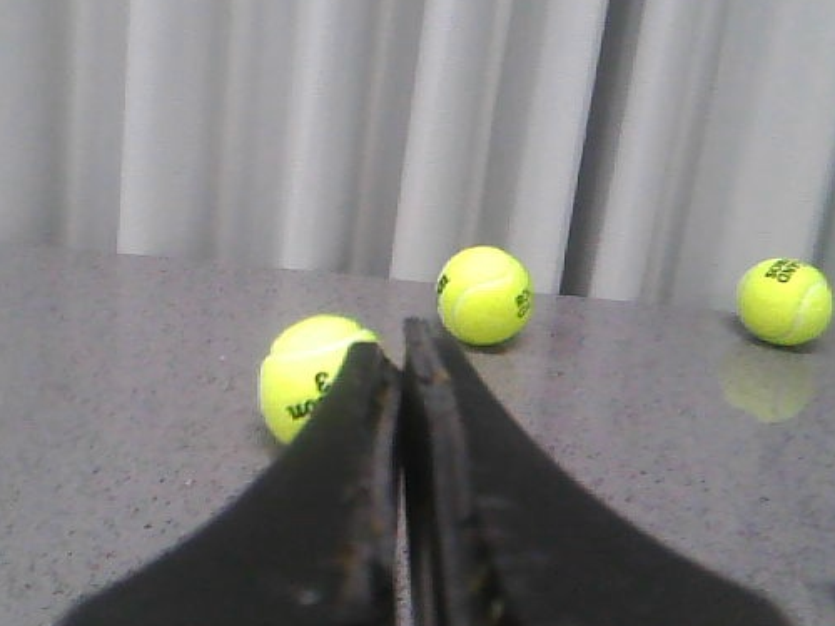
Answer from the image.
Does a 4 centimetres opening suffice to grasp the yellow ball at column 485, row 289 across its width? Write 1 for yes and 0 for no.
0
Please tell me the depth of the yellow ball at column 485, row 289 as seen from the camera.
55.2 centimetres.
